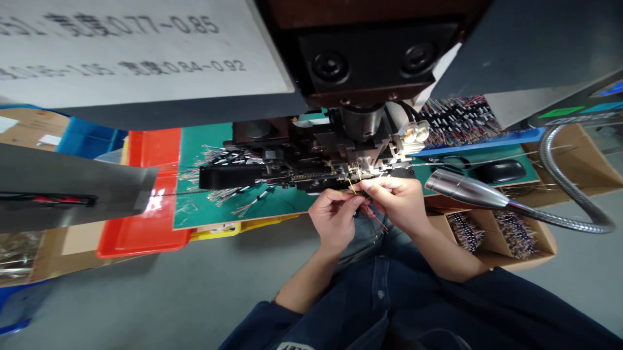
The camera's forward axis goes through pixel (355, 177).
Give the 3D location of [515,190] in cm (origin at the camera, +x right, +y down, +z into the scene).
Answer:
(75.8, 8.1, 72.8)

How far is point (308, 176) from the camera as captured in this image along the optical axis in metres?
0.224

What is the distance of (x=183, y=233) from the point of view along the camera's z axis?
47.0 centimetres

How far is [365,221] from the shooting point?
38.5 cm

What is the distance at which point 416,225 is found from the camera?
0.220 metres

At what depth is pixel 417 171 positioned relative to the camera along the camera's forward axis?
35.0cm

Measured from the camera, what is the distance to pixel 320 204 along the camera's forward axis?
233 mm

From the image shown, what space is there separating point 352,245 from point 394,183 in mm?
267

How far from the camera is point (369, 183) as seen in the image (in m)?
0.208

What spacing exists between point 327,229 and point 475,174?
13.86 inches

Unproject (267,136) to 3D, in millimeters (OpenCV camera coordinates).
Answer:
(-73, -44, 126)

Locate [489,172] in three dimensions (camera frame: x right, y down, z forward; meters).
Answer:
(0.295, -0.015, 0.341)

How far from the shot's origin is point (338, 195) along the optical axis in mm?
227

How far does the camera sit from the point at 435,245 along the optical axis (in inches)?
9.89
